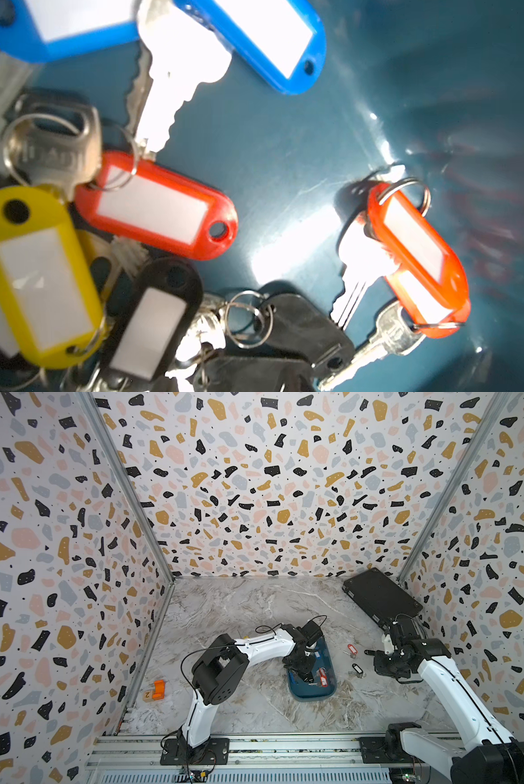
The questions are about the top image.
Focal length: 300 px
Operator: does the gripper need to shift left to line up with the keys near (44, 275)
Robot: Yes
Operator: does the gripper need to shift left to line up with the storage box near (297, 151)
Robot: No
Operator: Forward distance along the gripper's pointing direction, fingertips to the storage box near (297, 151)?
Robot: 3.1 centimeters
